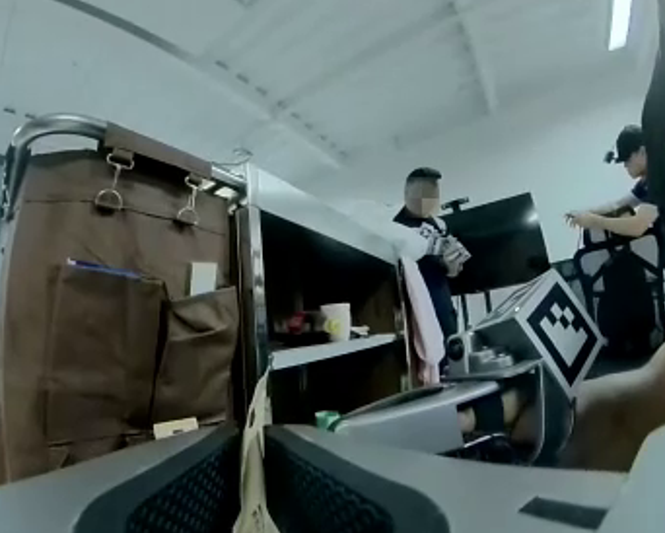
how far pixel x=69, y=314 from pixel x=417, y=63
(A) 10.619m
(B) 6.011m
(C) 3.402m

(C) 3.402m

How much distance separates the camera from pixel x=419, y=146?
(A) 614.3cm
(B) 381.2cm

(B) 381.2cm

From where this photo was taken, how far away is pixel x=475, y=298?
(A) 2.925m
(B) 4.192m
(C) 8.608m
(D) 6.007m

(A) 2.925m

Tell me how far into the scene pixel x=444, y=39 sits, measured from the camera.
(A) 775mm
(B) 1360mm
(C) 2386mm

(C) 2386mm

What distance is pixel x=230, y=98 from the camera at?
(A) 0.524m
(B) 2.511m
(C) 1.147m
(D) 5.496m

(B) 2.511m

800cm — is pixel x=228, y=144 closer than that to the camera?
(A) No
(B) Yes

(B) Yes

